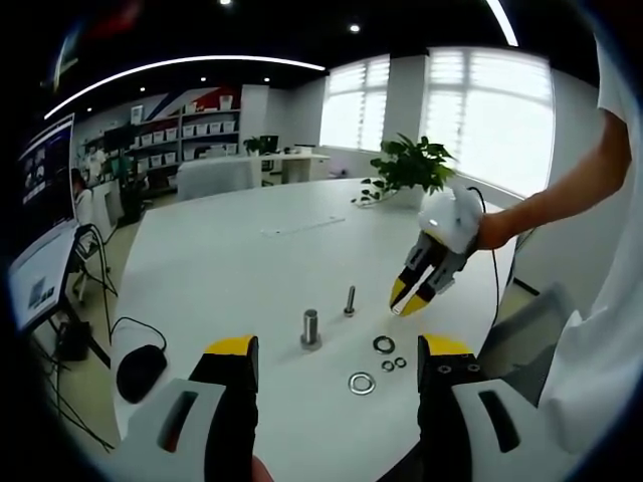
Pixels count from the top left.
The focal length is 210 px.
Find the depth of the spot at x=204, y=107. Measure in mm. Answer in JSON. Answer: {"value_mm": 3416}
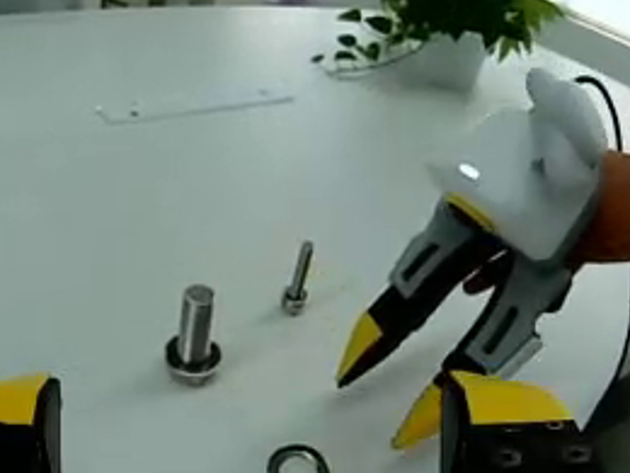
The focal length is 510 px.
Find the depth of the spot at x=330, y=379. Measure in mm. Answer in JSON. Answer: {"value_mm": 347}
